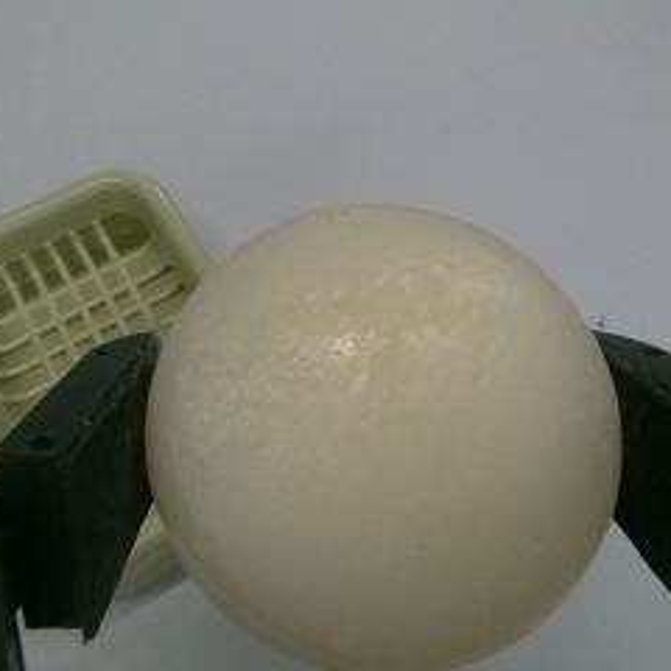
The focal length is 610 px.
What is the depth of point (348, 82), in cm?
26.8
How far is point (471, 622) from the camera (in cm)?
7.1
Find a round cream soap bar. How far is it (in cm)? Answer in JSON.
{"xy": [384, 443], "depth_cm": 7.2}
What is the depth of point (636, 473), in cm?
8.4
